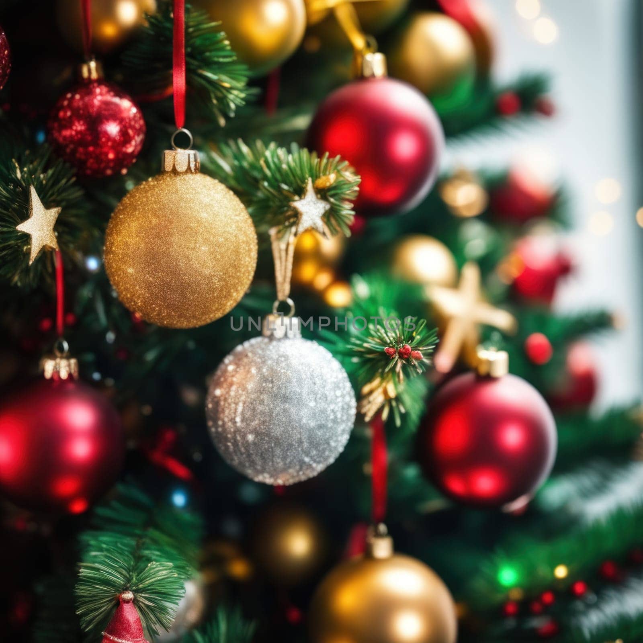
So which is further, the red shiny ornament ball at (382,142) or the gold starfish ornament at (463,318)? the gold starfish ornament
Tell me the distance between the camera and the red ribbon hanger at (379,469). 455 mm
In this picture, how far from the camera is the red matte ornament ball at (488,440)? 439 mm
Distance between the red ribbon hanger at (379,469) and the red matte ornament ball at (488,440) please 51 mm
Kindly provide the distance between the red shiny ornament ball at (382,142) and the silver glitter ornament ball at (280,406). 121 mm
please estimate depth for the silver glitter ornament ball at (280,406) 397 mm
Give me the range from the camera to point (7,101). 440 mm
